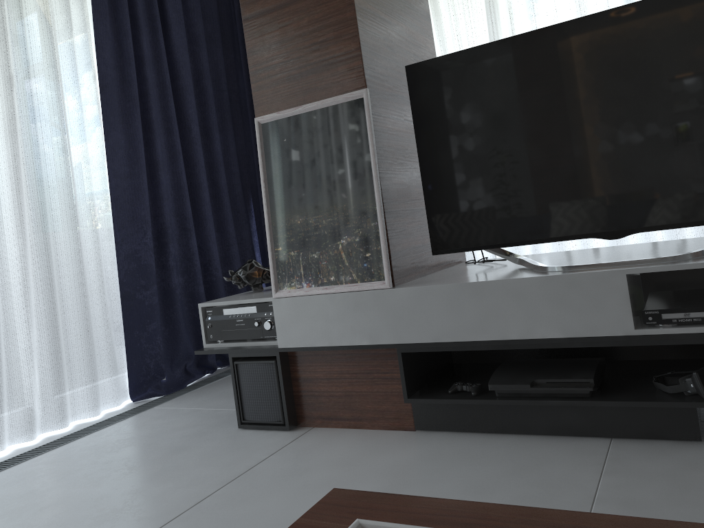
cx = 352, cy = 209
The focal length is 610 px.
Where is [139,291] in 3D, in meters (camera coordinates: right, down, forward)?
(-1.13, 0.44, 3.23)

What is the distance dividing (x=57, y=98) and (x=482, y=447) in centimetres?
247

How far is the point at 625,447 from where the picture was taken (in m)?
1.73

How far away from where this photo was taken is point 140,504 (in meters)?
1.80

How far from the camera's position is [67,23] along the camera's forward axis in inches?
121

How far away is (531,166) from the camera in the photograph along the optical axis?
2.03 metres

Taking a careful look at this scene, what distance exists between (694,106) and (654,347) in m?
0.84

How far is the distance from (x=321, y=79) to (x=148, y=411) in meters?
1.81

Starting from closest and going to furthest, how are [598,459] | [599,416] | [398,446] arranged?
[598,459]
[599,416]
[398,446]

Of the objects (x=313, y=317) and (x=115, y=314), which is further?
(x=115, y=314)

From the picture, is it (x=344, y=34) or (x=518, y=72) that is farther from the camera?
(x=344, y=34)

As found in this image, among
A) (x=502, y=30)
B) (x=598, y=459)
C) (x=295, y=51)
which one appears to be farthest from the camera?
(x=502, y=30)

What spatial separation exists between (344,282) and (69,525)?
3.61ft

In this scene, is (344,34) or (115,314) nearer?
(344,34)

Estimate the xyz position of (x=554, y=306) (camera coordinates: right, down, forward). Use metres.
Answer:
(0.60, 0.29, 1.81)

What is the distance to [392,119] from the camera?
230cm

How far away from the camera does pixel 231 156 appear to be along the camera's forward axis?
13.3 ft

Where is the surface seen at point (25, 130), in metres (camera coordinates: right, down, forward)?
(-1.52, -0.37, 2.83)

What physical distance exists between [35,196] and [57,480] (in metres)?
1.30

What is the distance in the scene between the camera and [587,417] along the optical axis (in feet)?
6.00

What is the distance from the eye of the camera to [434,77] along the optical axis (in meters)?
2.18

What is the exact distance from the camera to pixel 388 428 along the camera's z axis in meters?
2.15

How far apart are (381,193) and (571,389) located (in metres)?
0.86
